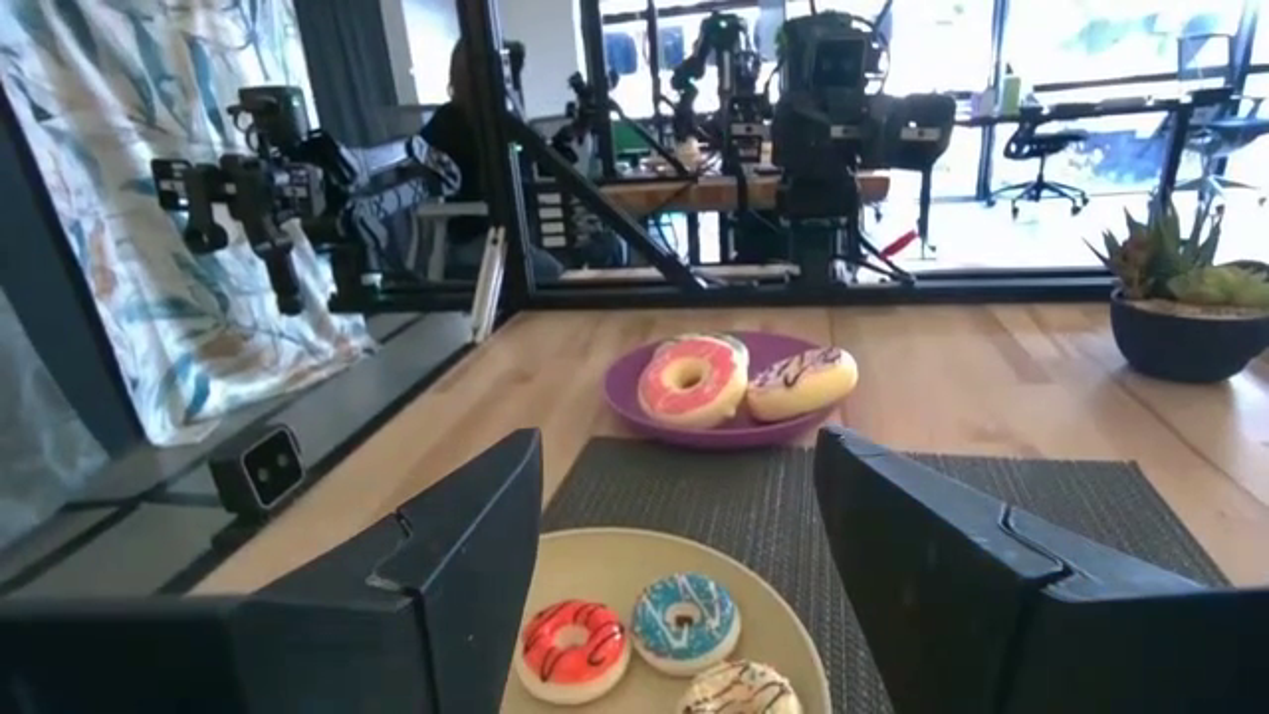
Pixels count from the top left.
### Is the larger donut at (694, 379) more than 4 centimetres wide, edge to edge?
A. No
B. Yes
B. Yes

